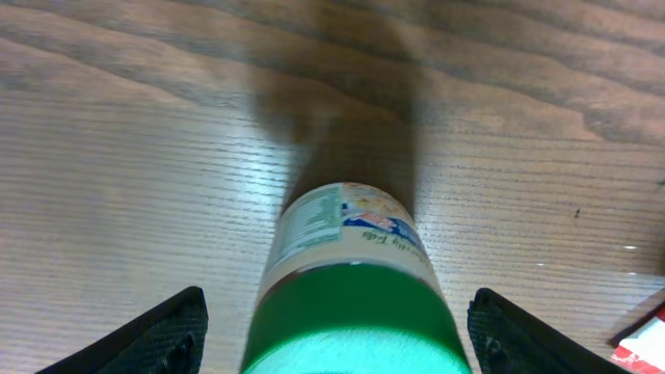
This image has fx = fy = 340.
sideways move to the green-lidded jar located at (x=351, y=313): right by 0.5 cm
